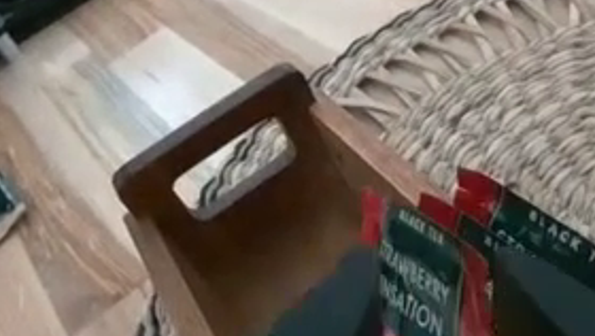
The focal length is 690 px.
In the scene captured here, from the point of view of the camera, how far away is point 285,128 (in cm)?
23.3

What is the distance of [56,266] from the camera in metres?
0.315

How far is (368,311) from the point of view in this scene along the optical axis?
8.3 cm

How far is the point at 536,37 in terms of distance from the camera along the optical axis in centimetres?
29.5

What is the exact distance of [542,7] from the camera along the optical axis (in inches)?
12.07

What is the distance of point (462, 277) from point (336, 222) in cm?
12.7

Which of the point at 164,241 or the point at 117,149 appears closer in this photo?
the point at 164,241

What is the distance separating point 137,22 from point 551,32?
27.6cm

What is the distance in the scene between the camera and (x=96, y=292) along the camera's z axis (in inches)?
11.56

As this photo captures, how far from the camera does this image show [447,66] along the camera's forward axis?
305mm

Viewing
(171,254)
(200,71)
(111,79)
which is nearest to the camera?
(171,254)

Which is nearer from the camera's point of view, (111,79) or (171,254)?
(171,254)

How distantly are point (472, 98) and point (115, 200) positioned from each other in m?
0.171

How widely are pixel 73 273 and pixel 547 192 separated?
200mm

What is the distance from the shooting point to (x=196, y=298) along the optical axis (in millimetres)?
197

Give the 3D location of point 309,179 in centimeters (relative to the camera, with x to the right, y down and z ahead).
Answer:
(0.5, 0.4, 24.6)

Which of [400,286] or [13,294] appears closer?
[400,286]

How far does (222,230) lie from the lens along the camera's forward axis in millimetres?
241

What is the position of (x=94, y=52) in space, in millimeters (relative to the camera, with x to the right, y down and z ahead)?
(-128, -74, 453)

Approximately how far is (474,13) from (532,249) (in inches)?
8.02

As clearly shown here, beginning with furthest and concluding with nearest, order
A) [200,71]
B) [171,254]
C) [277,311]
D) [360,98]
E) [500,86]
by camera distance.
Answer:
[200,71]
[360,98]
[500,86]
[277,311]
[171,254]

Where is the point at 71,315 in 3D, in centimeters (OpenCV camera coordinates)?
(-9.0, 5.9, 28.9)

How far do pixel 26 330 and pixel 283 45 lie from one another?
0.185m
